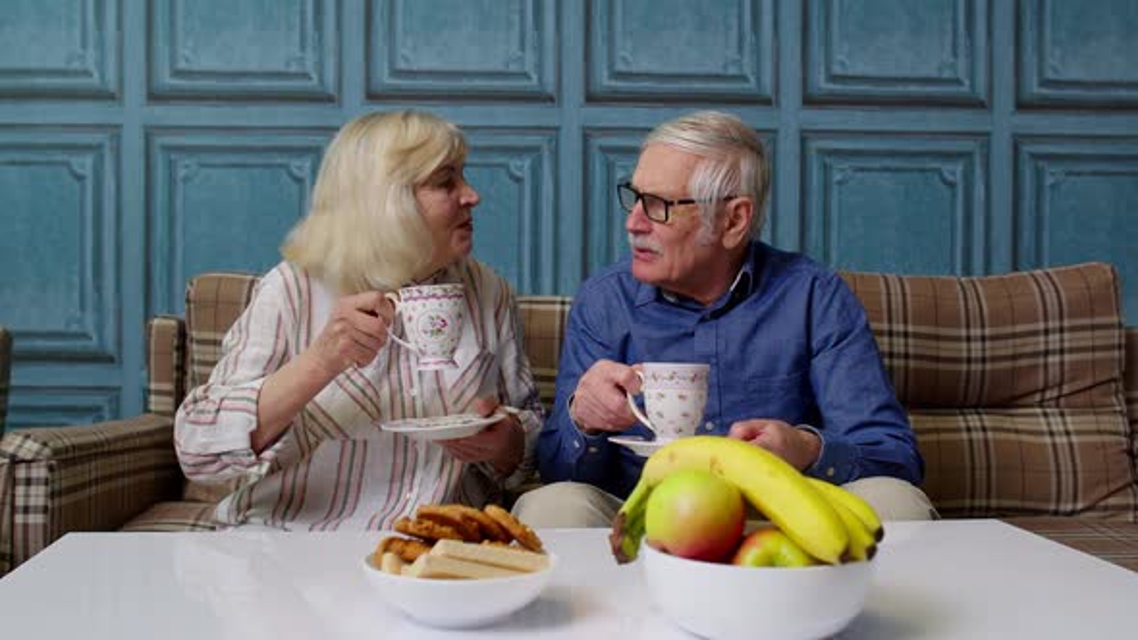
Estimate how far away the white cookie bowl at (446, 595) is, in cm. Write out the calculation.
Edges: (363, 573), (554, 569)
Physical size ≈ 16.0 cm
Size in the image = √((554 - 363)² + (573 - 569)²) = 191 px
Focal length ≈ 1190 px
Depth = focal length · physical size / size in the image = 1190 · 16.0 / 191 = 99.7 cm
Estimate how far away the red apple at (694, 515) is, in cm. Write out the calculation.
Edges: (644, 516), (746, 515)
Physical size ≈ 8.0 cm
Size in the image = √((746 - 644)² + (516 - 515)²) = 102 px
Depth = focal length · physical size / size in the image = 1190 · 8.0 / 102 = 93.3 cm
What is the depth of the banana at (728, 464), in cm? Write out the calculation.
Edges: (612, 534), (848, 540)
Physical size ≈ 18.5 cm
Size in the image = √((848 - 612)² + (540 - 534)²) = 236 px
Depth = focal length · physical size / size in the image = 1190 · 18.5 / 236 = 93.3 cm
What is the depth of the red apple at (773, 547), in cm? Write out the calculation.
Edges: (731, 561), (815, 562)
Physical size ≈ 6.5 cm
Size in the image = √((815 - 731)² + (562 - 561)²) = 84 px
Depth = focal length · physical size / size in the image = 1190 · 6.5 / 84 = 92.1 cm
